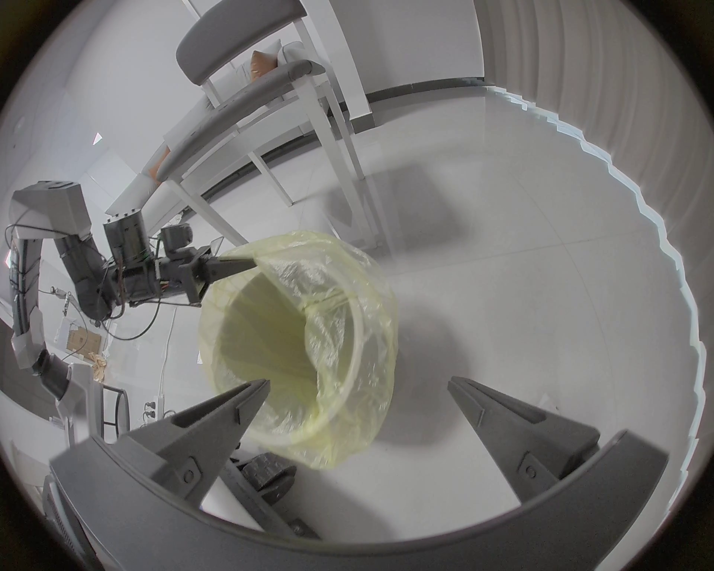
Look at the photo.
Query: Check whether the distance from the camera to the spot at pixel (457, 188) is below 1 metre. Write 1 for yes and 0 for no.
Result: 1
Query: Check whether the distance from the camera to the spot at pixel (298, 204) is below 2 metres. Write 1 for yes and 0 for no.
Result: 1
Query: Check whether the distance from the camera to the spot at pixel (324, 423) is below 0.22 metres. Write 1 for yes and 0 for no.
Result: 1
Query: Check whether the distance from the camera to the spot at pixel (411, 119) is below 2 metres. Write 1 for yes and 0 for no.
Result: 1
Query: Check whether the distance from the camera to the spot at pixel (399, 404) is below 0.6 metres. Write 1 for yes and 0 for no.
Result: 1
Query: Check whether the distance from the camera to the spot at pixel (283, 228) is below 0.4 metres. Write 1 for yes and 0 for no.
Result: 0
